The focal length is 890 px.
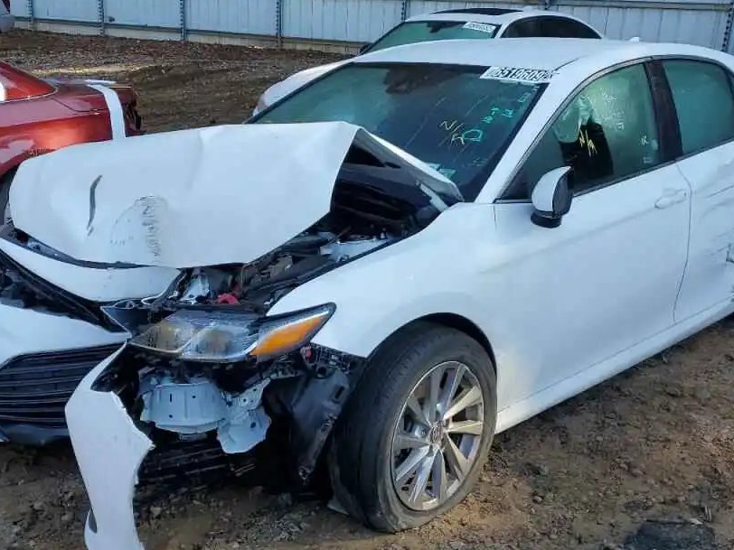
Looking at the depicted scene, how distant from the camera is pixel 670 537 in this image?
3.20 m

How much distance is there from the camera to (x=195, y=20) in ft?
66.1

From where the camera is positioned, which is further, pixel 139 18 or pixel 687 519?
pixel 139 18

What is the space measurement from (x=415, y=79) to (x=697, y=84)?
4.73ft

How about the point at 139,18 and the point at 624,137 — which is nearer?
the point at 624,137

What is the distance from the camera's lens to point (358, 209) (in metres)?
3.41

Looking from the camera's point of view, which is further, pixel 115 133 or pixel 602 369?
pixel 115 133

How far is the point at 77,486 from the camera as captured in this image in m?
3.40

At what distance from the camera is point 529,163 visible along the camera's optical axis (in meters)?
3.49

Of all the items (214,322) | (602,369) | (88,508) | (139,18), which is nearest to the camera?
(214,322)

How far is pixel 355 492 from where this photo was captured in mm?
2949

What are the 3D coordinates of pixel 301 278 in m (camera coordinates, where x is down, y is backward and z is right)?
(0.01, -2.97, -0.22)

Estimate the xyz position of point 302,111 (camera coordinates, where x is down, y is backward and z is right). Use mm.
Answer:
(-796, -4345, -316)

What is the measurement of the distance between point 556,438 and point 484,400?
0.78 meters

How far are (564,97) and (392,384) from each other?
59.3 inches

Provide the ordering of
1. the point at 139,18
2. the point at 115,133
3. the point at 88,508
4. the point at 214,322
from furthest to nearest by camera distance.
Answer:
the point at 139,18 > the point at 115,133 > the point at 88,508 > the point at 214,322

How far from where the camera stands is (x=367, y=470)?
290cm

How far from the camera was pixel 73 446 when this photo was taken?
2.65 metres

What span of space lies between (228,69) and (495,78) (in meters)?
12.7

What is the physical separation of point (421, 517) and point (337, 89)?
7.10ft

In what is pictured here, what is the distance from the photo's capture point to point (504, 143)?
3515mm

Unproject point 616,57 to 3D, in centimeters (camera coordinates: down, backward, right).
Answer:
(-97, -399, 111)

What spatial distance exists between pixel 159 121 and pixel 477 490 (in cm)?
884
